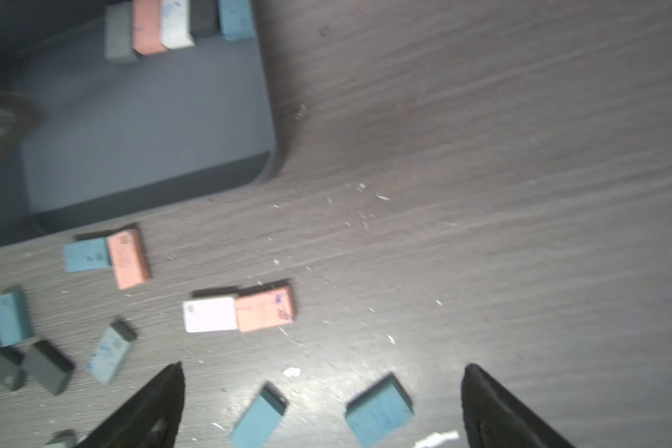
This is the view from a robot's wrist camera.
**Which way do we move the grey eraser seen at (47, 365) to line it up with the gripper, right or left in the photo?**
Right.

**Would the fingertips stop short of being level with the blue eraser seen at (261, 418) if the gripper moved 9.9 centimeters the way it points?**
No.

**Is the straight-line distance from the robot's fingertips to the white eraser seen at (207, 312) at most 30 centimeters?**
Yes.

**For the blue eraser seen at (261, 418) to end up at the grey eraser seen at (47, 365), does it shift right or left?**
Left.

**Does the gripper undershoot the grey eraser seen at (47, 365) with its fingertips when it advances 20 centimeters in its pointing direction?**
No.

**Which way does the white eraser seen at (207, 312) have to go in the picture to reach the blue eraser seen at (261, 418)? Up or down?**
Down.

